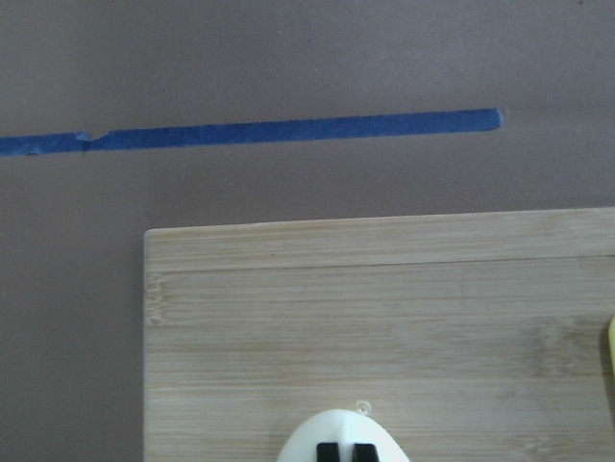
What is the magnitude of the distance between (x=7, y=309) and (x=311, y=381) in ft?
0.511

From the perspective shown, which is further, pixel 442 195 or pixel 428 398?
pixel 442 195

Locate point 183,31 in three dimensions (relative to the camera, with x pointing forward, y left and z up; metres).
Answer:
(0.221, 0.063, 0.099)

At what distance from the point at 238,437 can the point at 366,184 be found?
123mm

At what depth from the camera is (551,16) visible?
204mm

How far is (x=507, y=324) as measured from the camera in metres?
0.178

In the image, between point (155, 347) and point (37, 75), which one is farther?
point (37, 75)

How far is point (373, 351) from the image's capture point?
18.3cm

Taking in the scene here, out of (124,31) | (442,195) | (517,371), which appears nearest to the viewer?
(517,371)

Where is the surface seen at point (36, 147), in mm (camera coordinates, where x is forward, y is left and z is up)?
(224, 137, 41)

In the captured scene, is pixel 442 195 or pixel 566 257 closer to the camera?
pixel 566 257

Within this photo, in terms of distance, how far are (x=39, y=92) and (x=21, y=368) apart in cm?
13.8

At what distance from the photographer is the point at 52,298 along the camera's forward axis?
0.217 meters

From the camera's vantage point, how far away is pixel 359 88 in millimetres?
210

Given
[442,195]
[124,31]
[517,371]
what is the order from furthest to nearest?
[124,31] → [442,195] → [517,371]

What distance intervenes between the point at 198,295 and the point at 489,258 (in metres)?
0.123

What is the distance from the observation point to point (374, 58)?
0.690 ft

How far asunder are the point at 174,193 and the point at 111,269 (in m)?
0.047

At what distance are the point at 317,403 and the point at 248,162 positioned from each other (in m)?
0.113

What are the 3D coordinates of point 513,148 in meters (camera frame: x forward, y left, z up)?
(0.200, -0.092, 0.036)

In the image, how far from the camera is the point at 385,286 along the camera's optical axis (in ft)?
0.605

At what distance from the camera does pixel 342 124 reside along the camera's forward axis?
0.209 metres

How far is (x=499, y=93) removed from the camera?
7.99 inches
